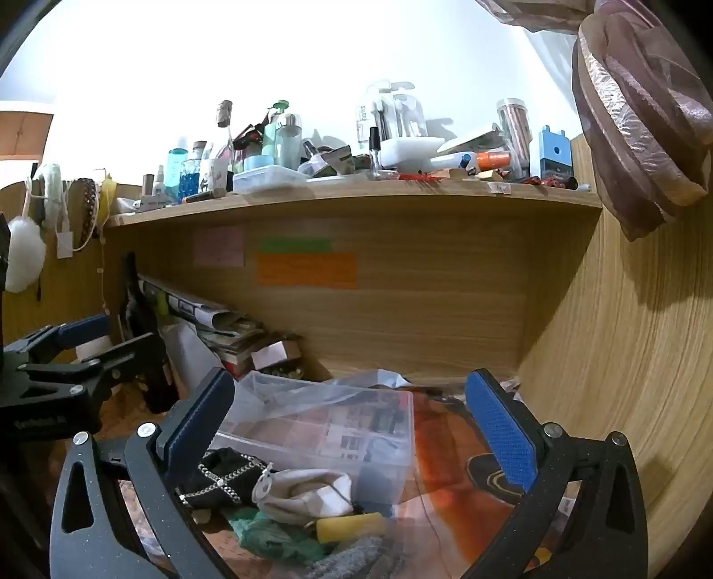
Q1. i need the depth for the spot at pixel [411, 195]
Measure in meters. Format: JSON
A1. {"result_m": 0.248}

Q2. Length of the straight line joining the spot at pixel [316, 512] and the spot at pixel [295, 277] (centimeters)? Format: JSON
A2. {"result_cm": 40.9}

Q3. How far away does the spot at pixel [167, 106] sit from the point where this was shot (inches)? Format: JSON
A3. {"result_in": 20.8}

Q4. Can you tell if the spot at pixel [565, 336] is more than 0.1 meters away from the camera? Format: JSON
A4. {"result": true}

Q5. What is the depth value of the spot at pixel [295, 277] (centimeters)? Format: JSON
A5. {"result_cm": 52.2}

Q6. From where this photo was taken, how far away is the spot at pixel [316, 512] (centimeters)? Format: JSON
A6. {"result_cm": 19.5}

